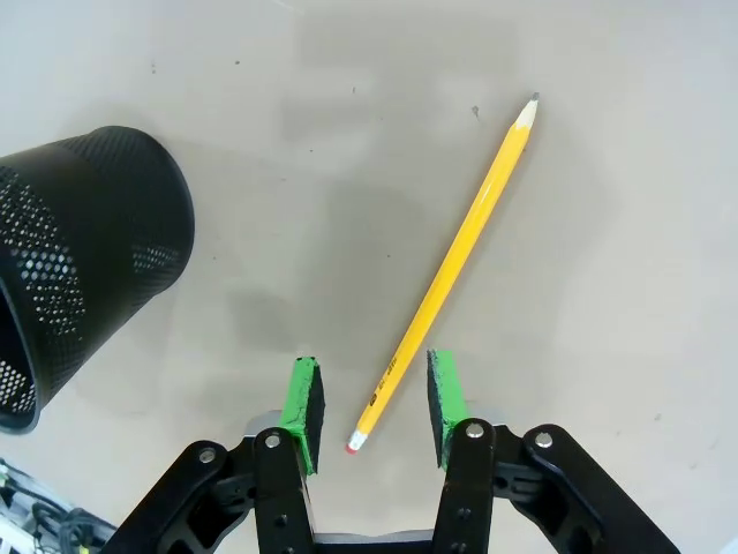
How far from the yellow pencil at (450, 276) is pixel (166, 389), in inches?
6.2 inches
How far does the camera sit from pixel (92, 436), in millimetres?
228 millimetres
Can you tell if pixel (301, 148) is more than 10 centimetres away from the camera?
yes
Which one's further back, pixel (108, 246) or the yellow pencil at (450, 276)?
the yellow pencil at (450, 276)
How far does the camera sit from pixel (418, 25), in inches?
4.9 inches
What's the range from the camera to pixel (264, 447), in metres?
0.097 metres
